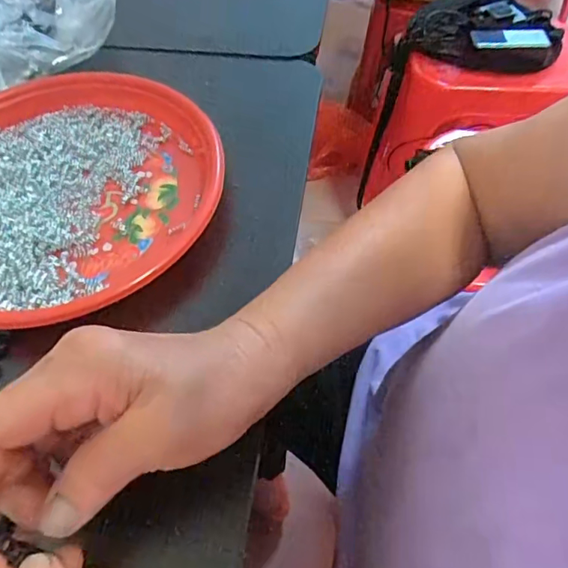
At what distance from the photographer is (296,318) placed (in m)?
0.255

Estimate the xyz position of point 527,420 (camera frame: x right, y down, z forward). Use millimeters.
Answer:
(96, 53, 210)

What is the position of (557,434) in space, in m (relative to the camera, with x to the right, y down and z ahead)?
(0.101, 0.055, 0.199)

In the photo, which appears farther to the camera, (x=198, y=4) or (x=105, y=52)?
(x=198, y=4)

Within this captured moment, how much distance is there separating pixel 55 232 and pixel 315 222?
1052 mm

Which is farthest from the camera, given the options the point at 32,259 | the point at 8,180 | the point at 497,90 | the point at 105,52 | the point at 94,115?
the point at 497,90

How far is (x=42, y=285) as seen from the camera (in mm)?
316

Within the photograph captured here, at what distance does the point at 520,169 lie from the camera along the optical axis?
338mm

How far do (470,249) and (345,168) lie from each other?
3.626ft

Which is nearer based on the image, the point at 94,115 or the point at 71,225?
the point at 71,225

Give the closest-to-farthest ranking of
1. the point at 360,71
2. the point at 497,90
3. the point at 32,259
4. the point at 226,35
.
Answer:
the point at 32,259, the point at 226,35, the point at 497,90, the point at 360,71

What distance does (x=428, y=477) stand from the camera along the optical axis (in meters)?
0.272

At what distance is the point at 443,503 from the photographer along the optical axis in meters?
0.254

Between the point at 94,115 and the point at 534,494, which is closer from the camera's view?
the point at 534,494

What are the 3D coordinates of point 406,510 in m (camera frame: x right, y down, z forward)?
(0.068, 0.126, 0.298)

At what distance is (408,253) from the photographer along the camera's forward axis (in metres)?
0.306

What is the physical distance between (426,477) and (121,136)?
0.326 meters

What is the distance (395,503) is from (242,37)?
63.1 cm

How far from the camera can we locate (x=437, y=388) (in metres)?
0.278

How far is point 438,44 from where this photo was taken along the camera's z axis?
3.099 feet

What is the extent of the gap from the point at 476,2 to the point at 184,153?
0.856 meters

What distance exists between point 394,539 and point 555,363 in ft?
0.540

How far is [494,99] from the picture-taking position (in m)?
0.931
